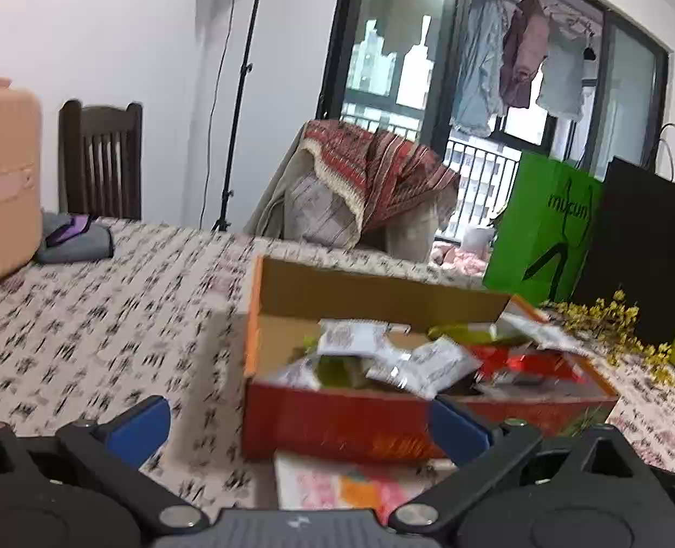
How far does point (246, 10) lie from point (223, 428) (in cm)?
179.7

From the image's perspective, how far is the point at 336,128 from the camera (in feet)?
4.164

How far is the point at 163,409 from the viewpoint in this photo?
0.390ft

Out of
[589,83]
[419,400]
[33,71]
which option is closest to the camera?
[419,400]

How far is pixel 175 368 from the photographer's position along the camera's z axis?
328 mm

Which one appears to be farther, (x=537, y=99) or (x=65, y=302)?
(x=537, y=99)

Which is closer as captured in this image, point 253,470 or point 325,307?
point 253,470

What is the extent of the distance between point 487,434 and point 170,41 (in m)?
1.582

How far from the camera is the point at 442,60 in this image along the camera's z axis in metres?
1.908

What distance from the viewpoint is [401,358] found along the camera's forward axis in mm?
331

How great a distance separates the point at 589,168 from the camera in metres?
2.336

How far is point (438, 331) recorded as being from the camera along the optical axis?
0.473m

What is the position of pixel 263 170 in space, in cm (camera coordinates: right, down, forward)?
(-33.9, -48.2, 182.3)

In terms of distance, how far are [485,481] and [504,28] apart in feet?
10.173

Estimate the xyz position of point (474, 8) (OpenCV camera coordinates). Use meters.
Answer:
(1.000, -1.859, 2.281)

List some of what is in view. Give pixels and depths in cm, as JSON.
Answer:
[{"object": "box", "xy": [347, 421], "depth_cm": 24.4}]

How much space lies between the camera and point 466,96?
2.442 meters

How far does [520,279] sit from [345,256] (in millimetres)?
318
